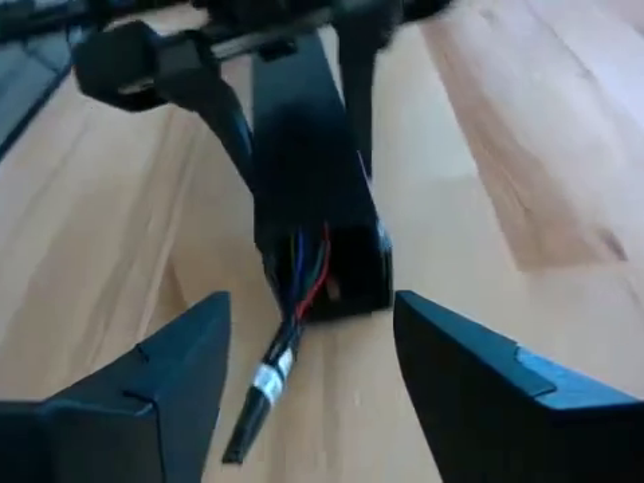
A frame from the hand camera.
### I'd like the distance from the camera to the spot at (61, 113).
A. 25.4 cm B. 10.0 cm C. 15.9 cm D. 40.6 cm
D

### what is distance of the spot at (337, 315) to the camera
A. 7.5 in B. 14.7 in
A

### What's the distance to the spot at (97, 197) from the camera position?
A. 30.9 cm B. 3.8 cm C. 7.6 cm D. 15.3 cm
A

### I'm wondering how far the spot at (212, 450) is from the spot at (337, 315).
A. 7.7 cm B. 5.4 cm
A

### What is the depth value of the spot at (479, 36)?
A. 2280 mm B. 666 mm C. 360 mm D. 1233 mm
C

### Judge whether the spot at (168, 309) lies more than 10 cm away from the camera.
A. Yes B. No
A

